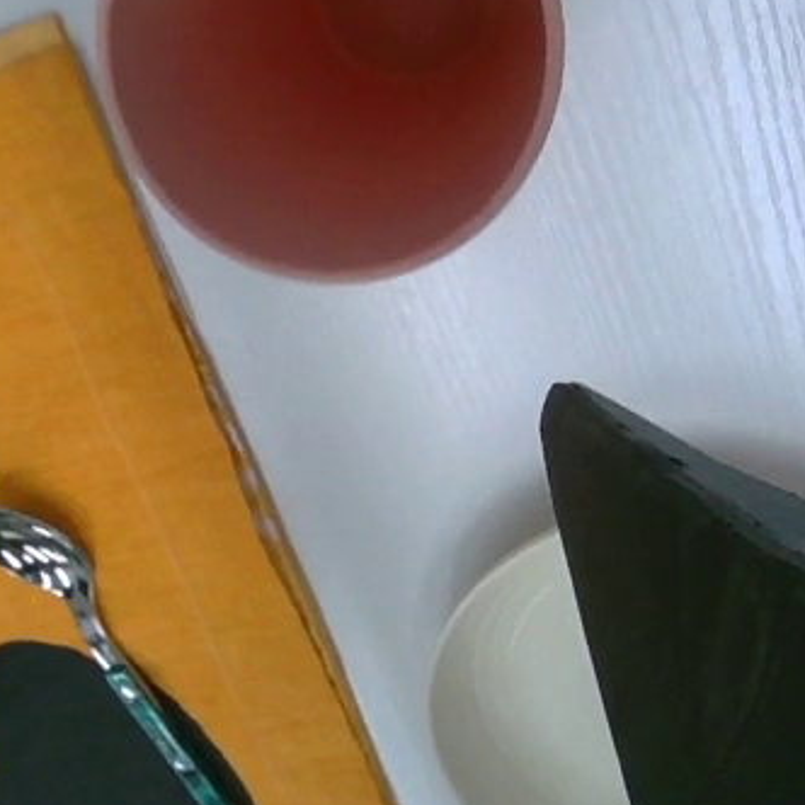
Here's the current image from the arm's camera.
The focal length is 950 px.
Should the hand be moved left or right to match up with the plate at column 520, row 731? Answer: right
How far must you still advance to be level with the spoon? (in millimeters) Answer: 81 millimeters
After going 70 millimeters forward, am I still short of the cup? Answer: yes
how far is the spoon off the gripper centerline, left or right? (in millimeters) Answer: left by 102 millimeters
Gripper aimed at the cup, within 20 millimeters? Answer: no
